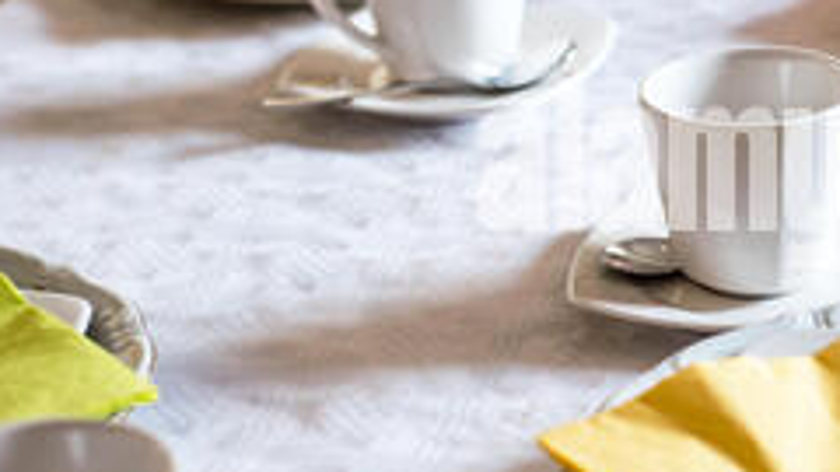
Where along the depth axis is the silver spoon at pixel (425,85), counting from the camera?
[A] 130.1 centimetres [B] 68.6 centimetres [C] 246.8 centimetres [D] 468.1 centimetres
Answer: [A]
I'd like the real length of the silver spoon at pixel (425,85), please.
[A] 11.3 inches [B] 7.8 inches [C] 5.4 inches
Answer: [C]
